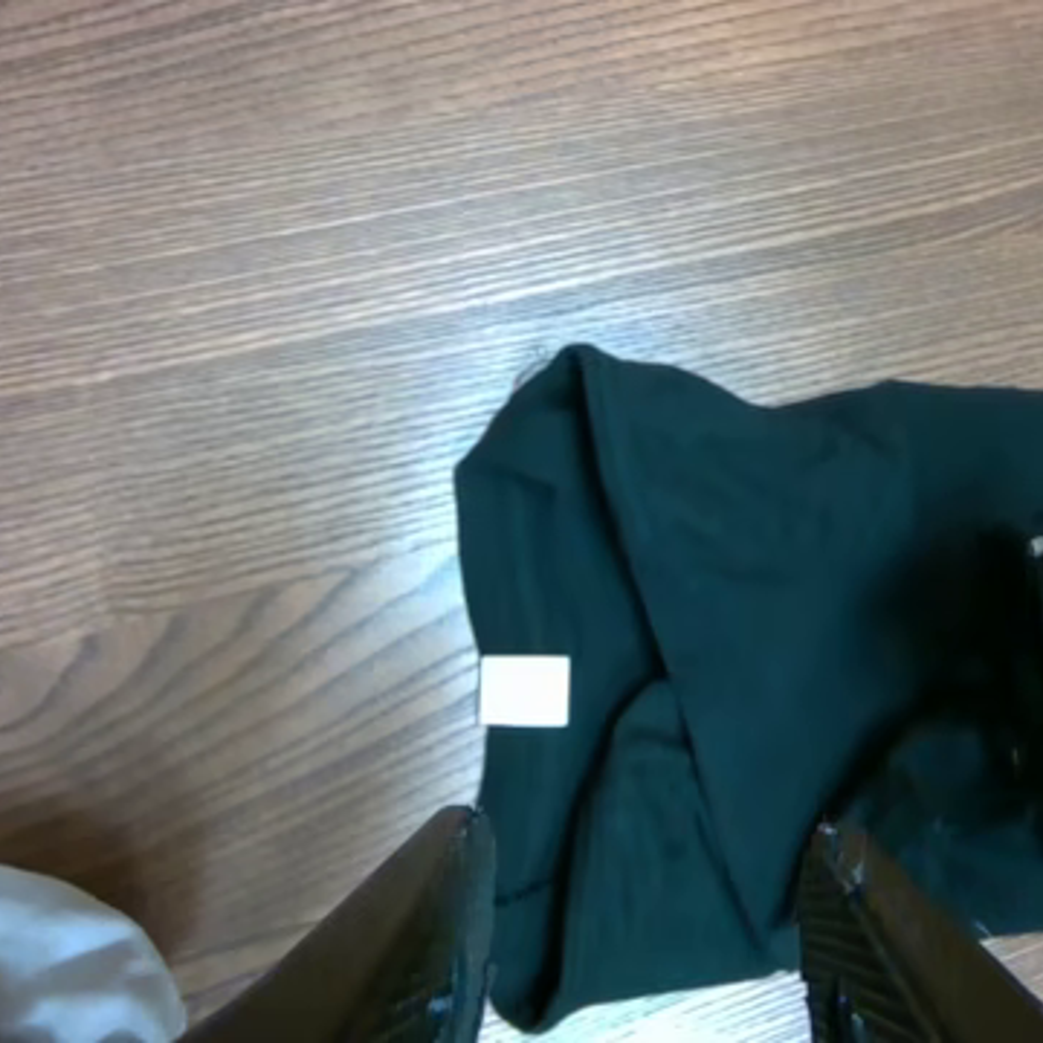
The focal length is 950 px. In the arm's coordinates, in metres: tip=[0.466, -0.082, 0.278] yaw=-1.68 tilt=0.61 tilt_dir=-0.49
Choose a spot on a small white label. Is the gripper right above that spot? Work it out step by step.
Small white label: pixel (520, 679)
Going straight down, the gripper lands at: (468, 684)
Gap right in the image ~ 0.020 m
Gap up in the image ~ 0.001 m
Image right, in the arm's axes = (cos(yaw), sin(yaw)) = (cos(-1.68), sin(-1.68)) = (-0.109, -0.994)
Image up, in the arm's axes = (-sin(yaw), cos(yaw)) = (0.994, -0.109)
Move = gap right * image right + gap up * image up = 0.020 * (-0.109, -0.994) + 0.001 * (0.994, -0.109) = (-0.001, -0.020) m
Goal = tip + move = (0.466, -0.082) + (-0.001, -0.020) = (0.465, -0.102) m
Distance to move = sqrt((-0.001)**2 + (-0.020)**2) = 0.02002 m
Lined up (within 0.02 m)? 0.02002 >= 0.02, so no
